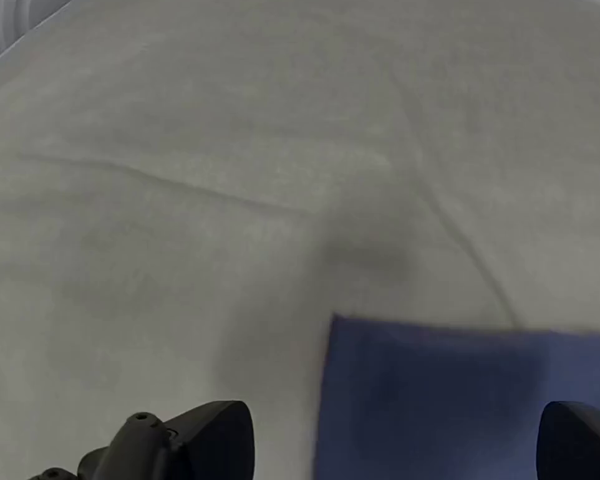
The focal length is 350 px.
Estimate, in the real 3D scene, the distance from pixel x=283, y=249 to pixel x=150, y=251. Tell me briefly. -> Roughly 3.0 in in a straight line.
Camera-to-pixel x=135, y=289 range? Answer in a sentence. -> Its depth is about 7.1 in.
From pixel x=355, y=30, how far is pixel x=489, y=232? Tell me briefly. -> Looks like 9.7 in.
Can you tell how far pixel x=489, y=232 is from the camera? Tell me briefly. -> 6.9 in.
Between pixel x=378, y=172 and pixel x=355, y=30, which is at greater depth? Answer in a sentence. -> Pixel x=355, y=30 is deeper.
